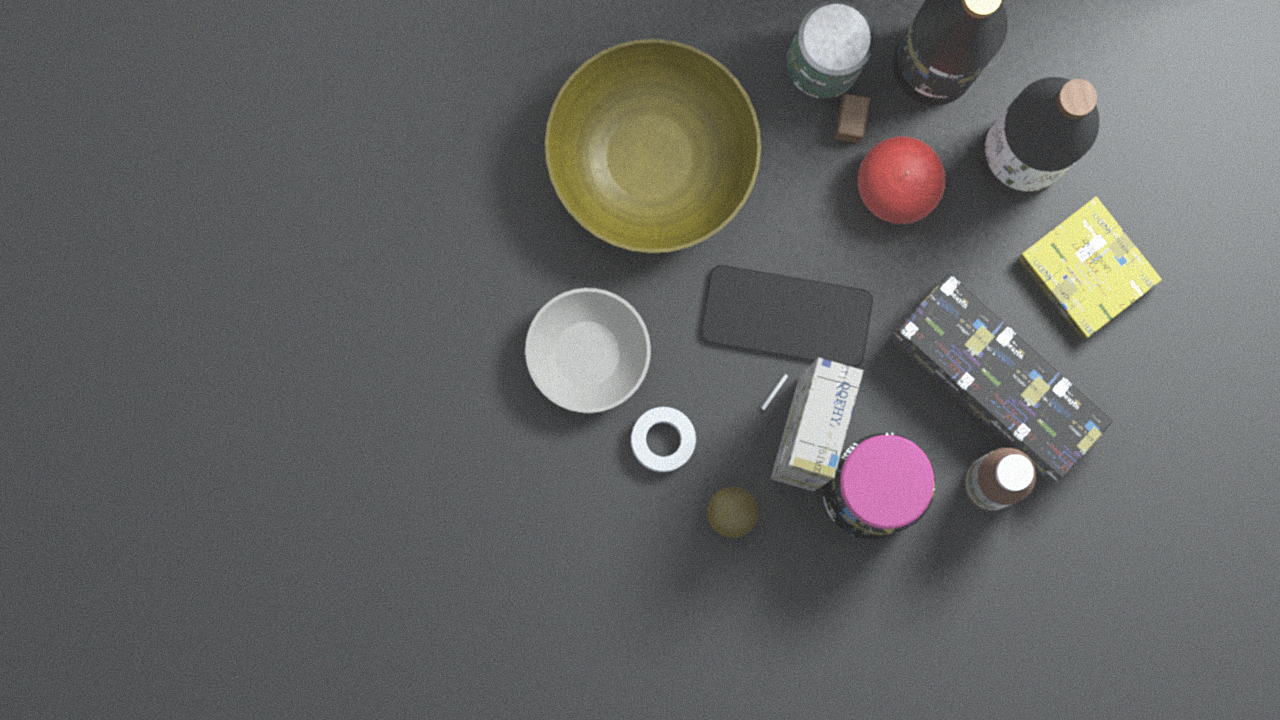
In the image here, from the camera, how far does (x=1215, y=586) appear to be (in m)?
3.121

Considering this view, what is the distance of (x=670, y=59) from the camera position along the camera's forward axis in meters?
3.107

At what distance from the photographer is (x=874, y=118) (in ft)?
10.332

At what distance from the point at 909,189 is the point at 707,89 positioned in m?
0.203

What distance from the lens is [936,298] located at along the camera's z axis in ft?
10.059

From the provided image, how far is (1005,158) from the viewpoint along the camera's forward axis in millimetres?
3034

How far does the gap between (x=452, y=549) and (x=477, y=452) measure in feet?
0.291

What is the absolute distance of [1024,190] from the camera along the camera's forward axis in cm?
310.6

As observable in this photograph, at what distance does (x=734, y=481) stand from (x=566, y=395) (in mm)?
168

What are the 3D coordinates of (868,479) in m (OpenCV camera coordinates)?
(0.195, 0.102, 2.986)

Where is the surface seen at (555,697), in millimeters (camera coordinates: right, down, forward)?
(-74, 297, 3083)

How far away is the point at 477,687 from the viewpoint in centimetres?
308.0

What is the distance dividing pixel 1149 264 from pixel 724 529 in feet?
1.472

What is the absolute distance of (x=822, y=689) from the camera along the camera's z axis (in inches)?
121.85
